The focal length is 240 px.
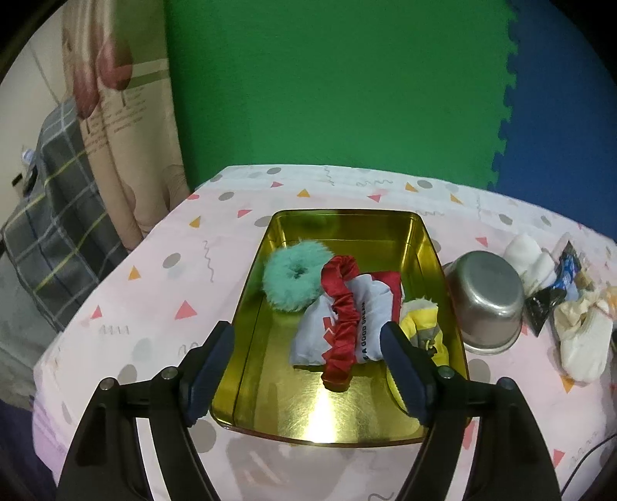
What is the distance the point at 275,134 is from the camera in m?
0.475

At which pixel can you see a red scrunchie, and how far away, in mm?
(341, 327), 181 mm

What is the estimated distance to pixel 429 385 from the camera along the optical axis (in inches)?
2.53

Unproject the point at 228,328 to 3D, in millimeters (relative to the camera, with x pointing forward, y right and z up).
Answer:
(103, -37, -31)

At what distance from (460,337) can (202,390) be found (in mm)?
168

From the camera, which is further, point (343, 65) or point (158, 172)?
point (158, 172)

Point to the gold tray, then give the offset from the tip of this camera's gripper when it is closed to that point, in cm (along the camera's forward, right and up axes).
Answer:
[347,416], offset (2.7, 3.2, -8.8)

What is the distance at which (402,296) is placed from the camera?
0.642ft

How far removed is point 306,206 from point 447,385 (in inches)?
13.38

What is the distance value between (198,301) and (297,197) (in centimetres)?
23.8

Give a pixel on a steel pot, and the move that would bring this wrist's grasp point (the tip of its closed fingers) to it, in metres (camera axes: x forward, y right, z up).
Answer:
(488,300), offset (0.041, 0.168, -0.001)

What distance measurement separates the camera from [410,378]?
0.244 ft

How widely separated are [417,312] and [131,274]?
1.252 feet

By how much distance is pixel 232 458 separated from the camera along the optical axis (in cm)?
13.5

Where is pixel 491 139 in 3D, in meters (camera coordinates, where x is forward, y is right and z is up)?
(0.318, 0.368, 0.244)

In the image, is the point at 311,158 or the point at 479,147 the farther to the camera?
the point at 311,158

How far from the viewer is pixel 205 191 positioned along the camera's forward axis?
18.13 inches

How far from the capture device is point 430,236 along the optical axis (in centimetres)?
30.0

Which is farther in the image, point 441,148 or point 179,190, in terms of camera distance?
point 179,190

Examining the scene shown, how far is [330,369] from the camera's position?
160 mm

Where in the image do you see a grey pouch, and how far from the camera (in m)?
[370,308], 0.179 m

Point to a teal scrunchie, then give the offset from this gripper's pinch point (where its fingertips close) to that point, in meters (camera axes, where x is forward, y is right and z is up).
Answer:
[295, 275], offset (0.109, -0.011, 0.021)
